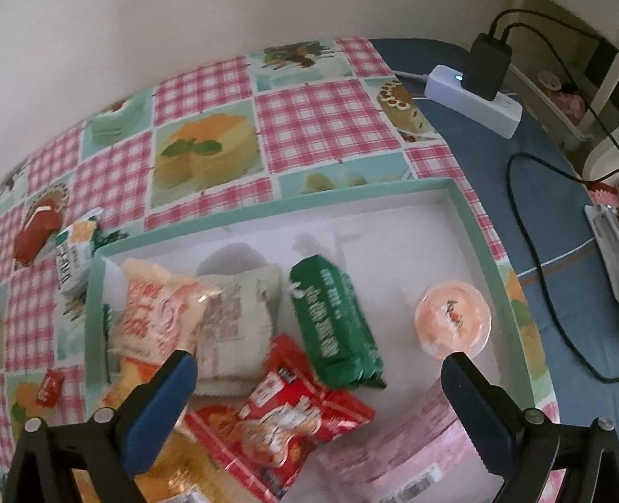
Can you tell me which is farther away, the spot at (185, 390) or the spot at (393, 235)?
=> That would be the spot at (393, 235).
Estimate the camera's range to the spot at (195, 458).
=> Looks like 13.6 centimetres.
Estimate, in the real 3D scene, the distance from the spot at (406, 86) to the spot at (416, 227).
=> It's about 20.0 centimetres.
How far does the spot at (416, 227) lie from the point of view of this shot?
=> I'd say 21.5 centimetres.
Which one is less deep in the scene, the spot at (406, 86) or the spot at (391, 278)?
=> That's the spot at (391, 278).
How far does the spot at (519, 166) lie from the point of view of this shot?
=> Its depth is about 24.3 centimetres.
